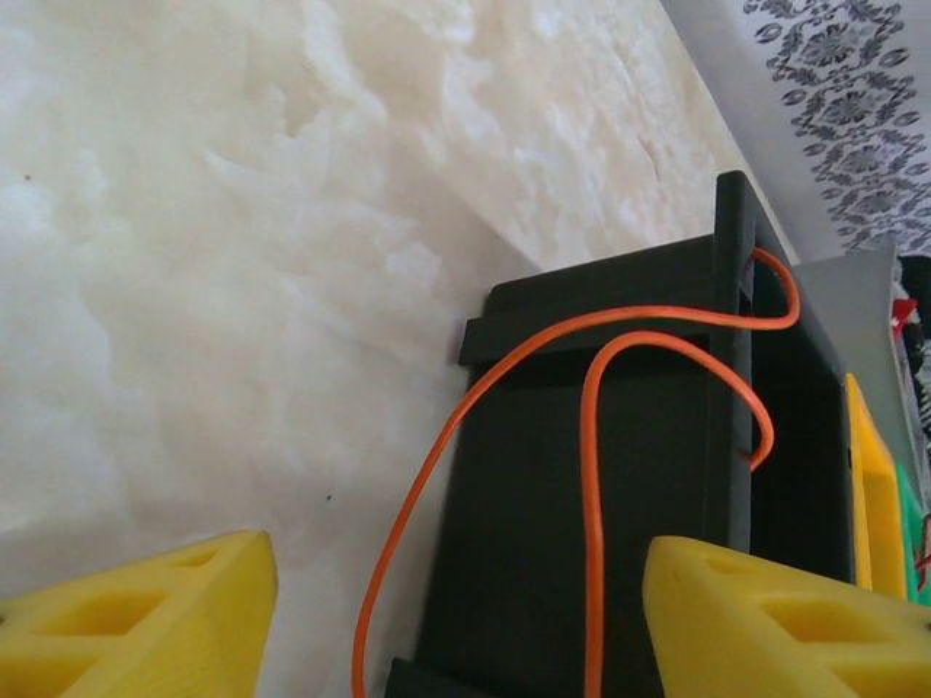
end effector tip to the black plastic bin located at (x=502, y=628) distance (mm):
41
